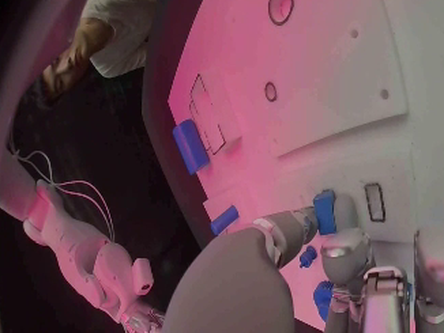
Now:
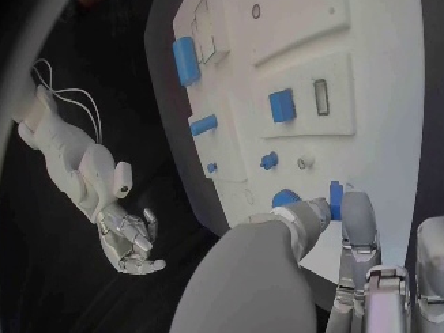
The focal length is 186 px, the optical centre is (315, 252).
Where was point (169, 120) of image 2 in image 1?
[182, 201]
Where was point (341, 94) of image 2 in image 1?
[401, 200]
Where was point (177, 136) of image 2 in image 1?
[193, 217]
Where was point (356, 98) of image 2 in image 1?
[417, 201]
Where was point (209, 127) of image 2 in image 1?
[230, 220]
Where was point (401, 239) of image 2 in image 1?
out of view
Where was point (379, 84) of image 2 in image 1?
out of view
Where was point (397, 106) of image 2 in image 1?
out of view
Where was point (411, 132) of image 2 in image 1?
out of view
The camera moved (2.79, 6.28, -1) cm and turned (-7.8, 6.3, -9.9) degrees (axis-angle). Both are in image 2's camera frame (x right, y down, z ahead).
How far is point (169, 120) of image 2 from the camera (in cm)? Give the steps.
In image 1: (182, 201)
Lens distortion: too large to triangulate
Estimated depth ~ 35.5 cm
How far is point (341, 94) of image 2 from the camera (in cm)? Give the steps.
In image 1: (401, 200)
Lens distortion: too large to triangulate
Estimated depth ~ 12.1 cm
